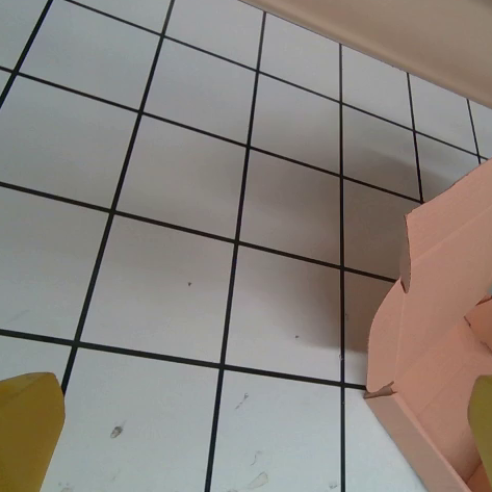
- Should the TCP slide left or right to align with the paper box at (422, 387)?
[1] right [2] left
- 1
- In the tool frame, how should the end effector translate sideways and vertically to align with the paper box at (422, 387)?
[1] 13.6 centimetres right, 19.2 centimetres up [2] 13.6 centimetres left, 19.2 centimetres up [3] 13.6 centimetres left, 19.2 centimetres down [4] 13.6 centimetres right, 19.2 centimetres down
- 4
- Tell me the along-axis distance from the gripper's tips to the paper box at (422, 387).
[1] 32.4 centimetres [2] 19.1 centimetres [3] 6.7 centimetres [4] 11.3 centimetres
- 2
